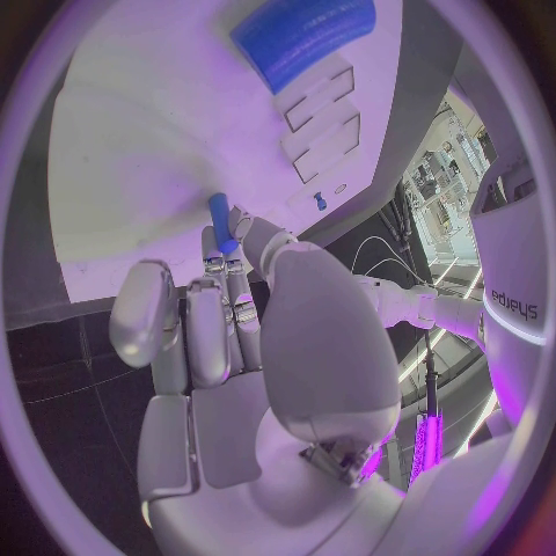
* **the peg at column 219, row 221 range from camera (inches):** 4.8
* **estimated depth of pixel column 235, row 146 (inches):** 4.0
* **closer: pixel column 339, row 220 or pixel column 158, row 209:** pixel column 158, row 209
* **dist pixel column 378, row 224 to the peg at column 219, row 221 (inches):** 30.0
